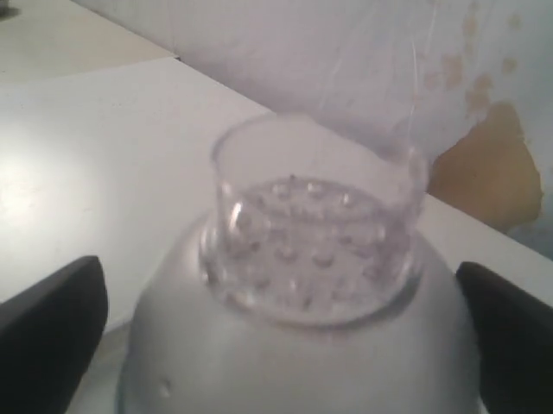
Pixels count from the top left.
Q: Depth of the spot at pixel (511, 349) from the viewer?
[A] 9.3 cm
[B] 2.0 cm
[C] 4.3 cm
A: A
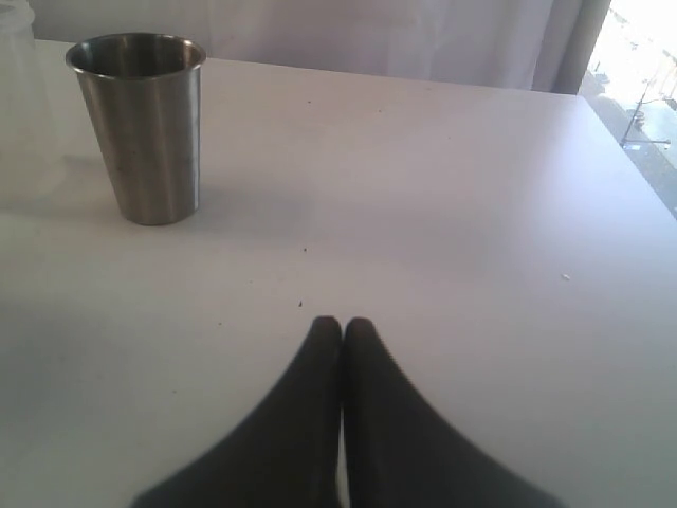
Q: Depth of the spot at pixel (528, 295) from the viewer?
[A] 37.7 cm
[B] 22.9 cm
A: A
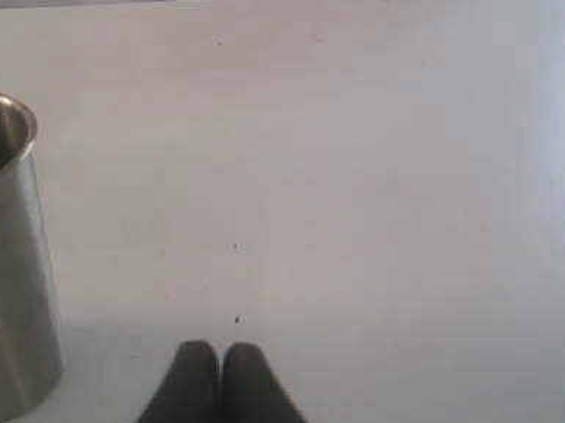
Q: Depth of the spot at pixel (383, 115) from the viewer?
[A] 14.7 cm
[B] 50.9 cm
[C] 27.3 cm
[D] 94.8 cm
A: B
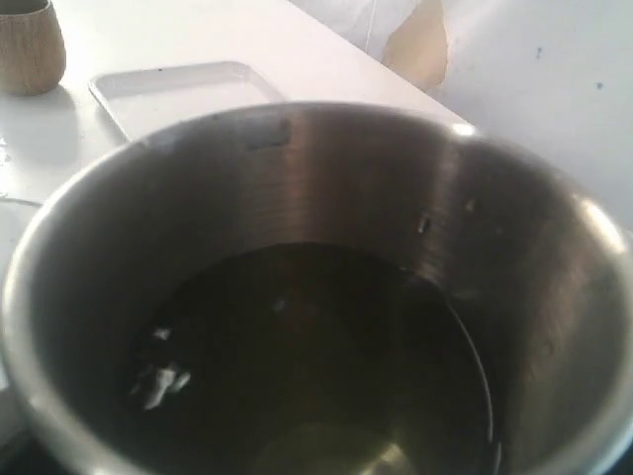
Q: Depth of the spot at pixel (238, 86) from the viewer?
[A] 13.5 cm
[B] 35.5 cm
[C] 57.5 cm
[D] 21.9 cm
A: C
